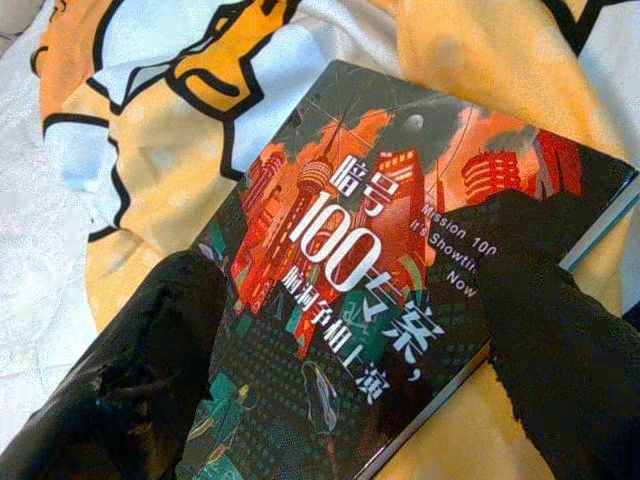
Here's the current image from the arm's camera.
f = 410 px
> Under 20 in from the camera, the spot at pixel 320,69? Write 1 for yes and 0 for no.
1
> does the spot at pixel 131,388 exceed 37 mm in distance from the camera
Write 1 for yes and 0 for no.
1
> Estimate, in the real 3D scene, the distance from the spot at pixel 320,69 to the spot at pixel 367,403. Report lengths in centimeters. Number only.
15.2
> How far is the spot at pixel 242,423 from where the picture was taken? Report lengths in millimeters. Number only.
149
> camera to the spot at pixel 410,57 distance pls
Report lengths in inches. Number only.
5.8
